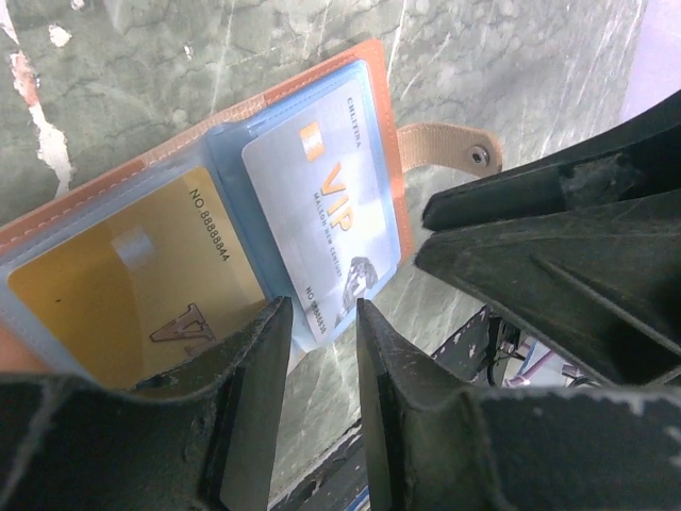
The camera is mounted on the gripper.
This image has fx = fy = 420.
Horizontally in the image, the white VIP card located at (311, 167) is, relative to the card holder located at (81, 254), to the right.
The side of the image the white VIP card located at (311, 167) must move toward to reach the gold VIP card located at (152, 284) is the left.
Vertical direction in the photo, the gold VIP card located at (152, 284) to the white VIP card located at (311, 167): up.
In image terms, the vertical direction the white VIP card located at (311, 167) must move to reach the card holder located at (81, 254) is down.
